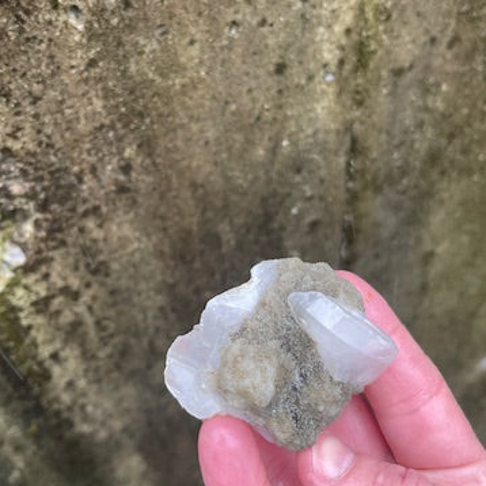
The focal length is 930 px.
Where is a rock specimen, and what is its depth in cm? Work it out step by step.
Pixel: (280, 353)
Edges: (166, 383), (375, 326)
Span in the image = √((375 - 166)² + (383 - 326)²) = 217 px
Physical span ≈ 5.4 cm
Depth = focal length × physical span / span in the image = 930 × 5.4 / 217 = 23.1 cm
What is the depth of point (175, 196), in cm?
26.7
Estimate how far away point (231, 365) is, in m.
0.225
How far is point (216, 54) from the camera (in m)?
0.249
